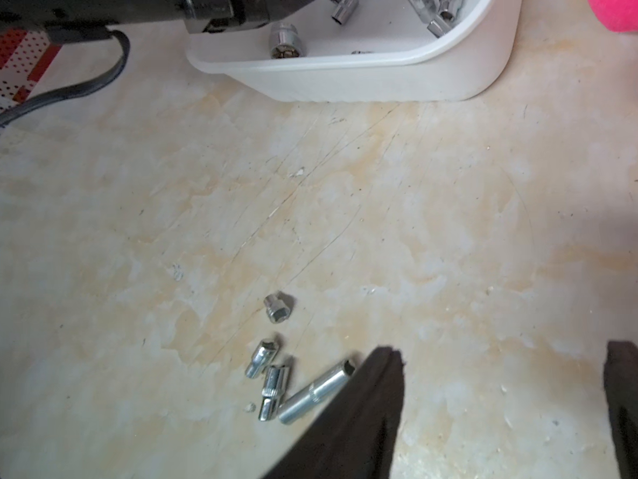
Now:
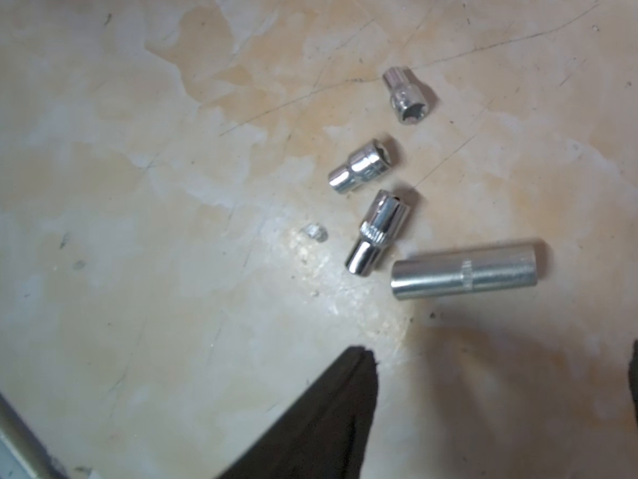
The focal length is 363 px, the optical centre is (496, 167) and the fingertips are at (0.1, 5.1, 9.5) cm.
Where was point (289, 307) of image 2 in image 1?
[241, 461]
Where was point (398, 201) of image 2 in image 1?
[281, 367]
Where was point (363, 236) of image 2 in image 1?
[264, 397]
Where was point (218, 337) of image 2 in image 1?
out of view
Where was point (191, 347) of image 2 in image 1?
out of view
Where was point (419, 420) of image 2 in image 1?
out of view
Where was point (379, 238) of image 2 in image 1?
[273, 394]
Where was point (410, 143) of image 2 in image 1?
[287, 331]
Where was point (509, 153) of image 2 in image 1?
[333, 310]
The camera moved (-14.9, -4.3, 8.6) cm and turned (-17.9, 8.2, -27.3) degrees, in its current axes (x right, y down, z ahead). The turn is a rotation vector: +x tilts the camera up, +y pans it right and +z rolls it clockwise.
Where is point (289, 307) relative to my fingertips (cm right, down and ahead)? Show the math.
In image 1: (241, 461)
Lens distortion: small
With the camera's turn undone = (241, 461) rotated by (17.9, -8.2, 27.3) degrees = (114, 186)
Shift in x = 114 - 289 = -175 px
Pixels from centre = 114 - 496 = -382 px
Depth = (focal length * move right - pixels from centre * move ahead) / shift = (363 * (-14.9) - (-382) * 8.6) / (-175) = (-5408.7 - (-3285.2)) / (-175) = -2123.5 / (-175) = 12.1 cm
Right of the camera: about -7.0 cm
Down from the camera: about 4.4 cm
Offset = (right, down, depth) - fingertips = (-7.0, 4.4, 12.1) - (0.1, 5.1, 9.5) = (-7.1, -0.7, 2.6) cm
If I closed now, would that point be between the fingertips? no
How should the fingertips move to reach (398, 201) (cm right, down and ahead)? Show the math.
In image 1: (281, 367)
Lens distortion: small
With the camera's turn undone = (281, 367) rotated by (17.9, -8.2, 27.3) degrees = (178, 123)
Shift in x = 178 - 398 = -220 px
Pixels from centre = 178 - 496 = -318 px
Depth = (focal length * move right - pixels from centre * move ahead) / shift = (363 * (-14.9) - (-318) * 8.6) / (-220) = (-5408.7 - (-2734.8)) / (-220) = -2673.9 / (-220) = 12.2 cm
Right of the camera = (x - centre x) * depth / focal length = (398 - 496) * 12.2 / 363 = -3.3 cm
Down from the camera = (y - centre y) * depth / focal length = (201 - 167) * 12.2 / 363 = 1.1 cm
Offset = (right, down, depth) - fingertips = (-3.3, 1.1, 12.2) - (0.1, 5.1, 9.5) = (-3.4, -4.0, 2.7) cm
If I closed now, would that point be between the fingertips? no
